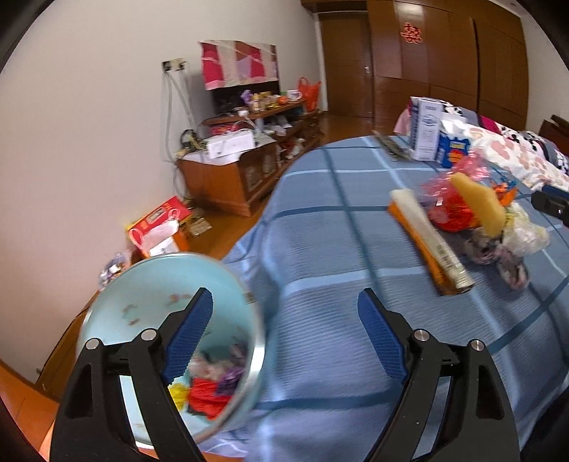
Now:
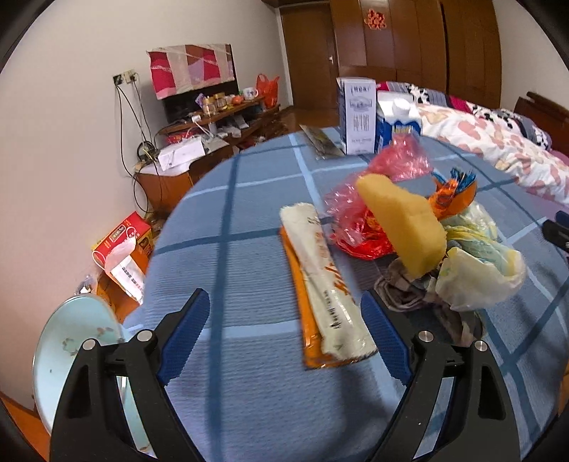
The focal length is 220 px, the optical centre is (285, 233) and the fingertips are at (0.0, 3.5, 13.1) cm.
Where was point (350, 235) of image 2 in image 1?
[440, 215]
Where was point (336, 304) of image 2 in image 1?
[448, 253]
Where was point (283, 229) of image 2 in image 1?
[393, 206]
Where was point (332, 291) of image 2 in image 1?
[444, 246]
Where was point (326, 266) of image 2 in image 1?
[435, 231]
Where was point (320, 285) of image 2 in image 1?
[433, 242]
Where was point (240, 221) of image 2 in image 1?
[352, 198]
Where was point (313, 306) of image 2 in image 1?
[433, 256]
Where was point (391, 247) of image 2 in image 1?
[471, 222]
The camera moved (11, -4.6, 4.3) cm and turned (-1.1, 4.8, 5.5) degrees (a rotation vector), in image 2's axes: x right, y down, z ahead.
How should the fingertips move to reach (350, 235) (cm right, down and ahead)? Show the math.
Match in image 1: (440, 215)
Lens distortion: too large to triangulate
Depth ≈ 18.1 cm
Right of the camera ≈ 5.6 cm
Down from the camera ≈ 0.1 cm
From the fingertips = (right, down, depth) - fingertips = (5.6, 0.1, 18.1) - (0.0, 3.5, 13.1) = (5.6, -3.4, 5.0) cm
Would closing now pinch that exact spot? no
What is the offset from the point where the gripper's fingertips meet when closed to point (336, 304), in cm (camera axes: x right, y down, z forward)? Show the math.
Match in image 1: (448, 253)
Lens distortion: too large to triangulate
Depth ≈ 14.1 cm
Right of the camera ≈ 3.5 cm
Down from the camera ≈ 4.8 cm
From the fingertips = (right, down, depth) - fingertips = (3.5, 4.8, 14.1) - (0.0, 3.5, 13.1) = (3.5, 1.3, 1.0) cm
Would closing now pinch that exact spot? maybe
